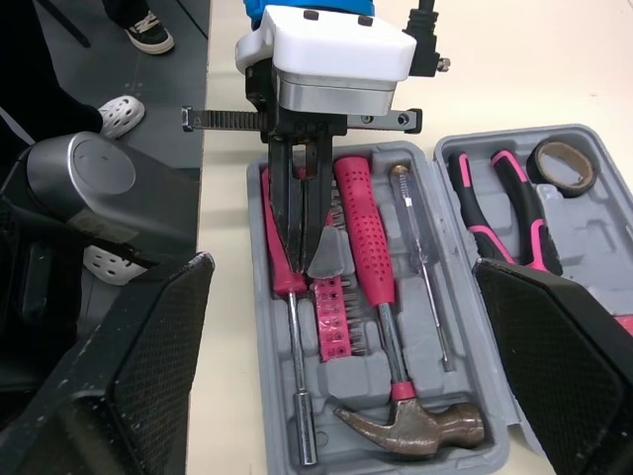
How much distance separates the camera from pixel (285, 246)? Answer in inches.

7.7 inches

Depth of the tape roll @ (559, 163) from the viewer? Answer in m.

0.266 metres

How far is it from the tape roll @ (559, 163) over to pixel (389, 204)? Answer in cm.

12.7 centimetres

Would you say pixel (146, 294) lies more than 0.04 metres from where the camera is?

yes

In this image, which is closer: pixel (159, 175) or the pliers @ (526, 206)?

the pliers @ (526, 206)

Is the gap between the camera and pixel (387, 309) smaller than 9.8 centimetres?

no

